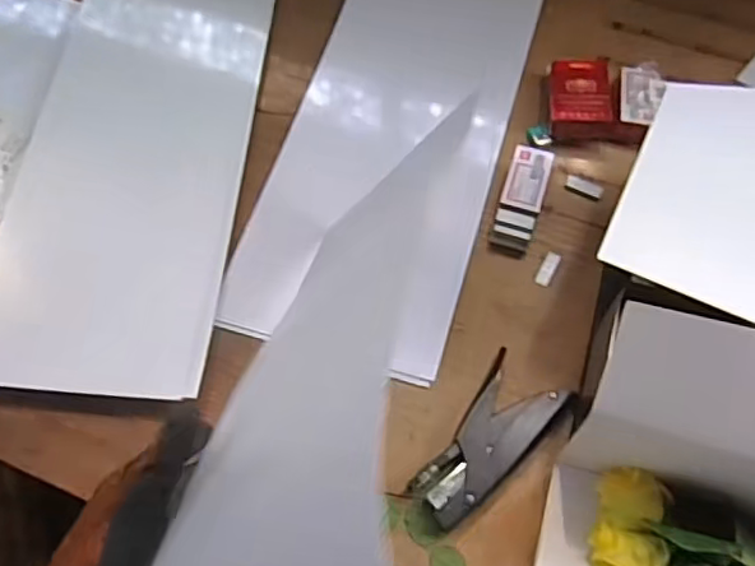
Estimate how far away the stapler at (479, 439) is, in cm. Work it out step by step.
Edges: (540, 392), (443, 532)
Physical span ≈ 13.7 cm
Apparent span = sqrt((540 - 443)^2 + (532 - 392)^2) = 170 px
Focal length ≈ 730 px
Distance from the camera = focal length * physical span / apparent span = 730 * 13.7 / 170 = 58.8 cm
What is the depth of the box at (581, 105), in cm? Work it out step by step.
Edges: (580, 60), (580, 140)
Physical span ≈ 8.0 cm
Apparent span = 140 - 60 = 80 px
Distance from the camera = focal length * physical span / apparent span = 730 * 8.0 / 80 = 73.0 cm
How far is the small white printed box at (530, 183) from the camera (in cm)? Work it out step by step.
Edges: (534, 147), (518, 209)
Physical span ≈ 6.1 cm
Apparent span = sqrt((534 - 518)^2 + (209 - 147)^2) = 64 px
Distance from the camera = focal length * physical span / apparent span = 730 * 6.1 / 64 = 69.6 cm
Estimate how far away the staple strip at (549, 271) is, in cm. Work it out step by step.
Edges: (555, 252), (539, 285)
Physical span ≈ 3.3 cm
Apparent span = sqrt((555 - 539)^2 + (285 - 252)^2) = 37 px
Distance from the camera = focal length * physical span / apparent span = 730 * 3.3 / 37 = 65.1 cm
